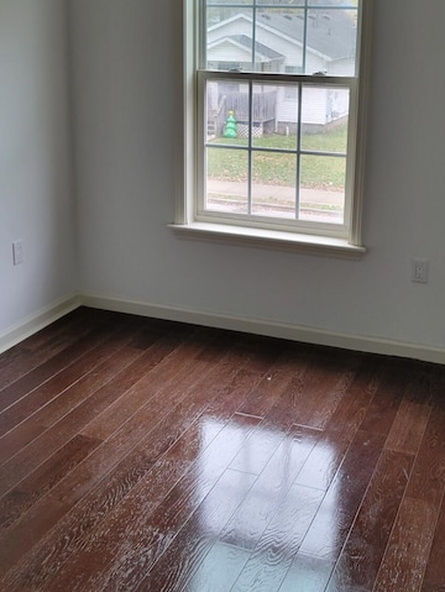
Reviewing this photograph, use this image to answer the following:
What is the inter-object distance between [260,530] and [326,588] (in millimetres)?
328

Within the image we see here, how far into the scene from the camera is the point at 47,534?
2.48 m

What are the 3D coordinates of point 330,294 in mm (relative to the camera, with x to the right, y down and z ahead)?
(551, -9, 3750)

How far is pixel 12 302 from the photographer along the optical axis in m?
3.85

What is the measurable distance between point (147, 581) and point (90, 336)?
6.14 feet

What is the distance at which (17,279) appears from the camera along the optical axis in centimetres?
386

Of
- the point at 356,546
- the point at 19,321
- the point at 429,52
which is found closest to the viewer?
the point at 356,546

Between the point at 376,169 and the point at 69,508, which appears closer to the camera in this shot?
the point at 69,508

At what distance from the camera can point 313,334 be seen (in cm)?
385

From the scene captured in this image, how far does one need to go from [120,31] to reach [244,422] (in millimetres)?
2100

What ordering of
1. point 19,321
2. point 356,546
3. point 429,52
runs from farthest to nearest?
point 19,321
point 429,52
point 356,546

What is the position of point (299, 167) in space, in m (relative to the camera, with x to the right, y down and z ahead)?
(0.39, -0.66, 3.70)

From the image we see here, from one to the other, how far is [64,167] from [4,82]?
668mm

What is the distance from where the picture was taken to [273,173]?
12.4ft

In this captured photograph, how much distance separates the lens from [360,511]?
2.58 meters

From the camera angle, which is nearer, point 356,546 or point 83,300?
point 356,546

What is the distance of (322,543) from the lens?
243 centimetres

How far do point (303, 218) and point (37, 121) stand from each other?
146 cm

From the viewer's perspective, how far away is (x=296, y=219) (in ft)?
12.4

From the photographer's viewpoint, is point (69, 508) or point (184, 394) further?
point (184, 394)

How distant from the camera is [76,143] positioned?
4.09 metres

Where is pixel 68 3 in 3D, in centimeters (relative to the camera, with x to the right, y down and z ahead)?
(-82, -156, 384)

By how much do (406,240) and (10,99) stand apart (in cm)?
203
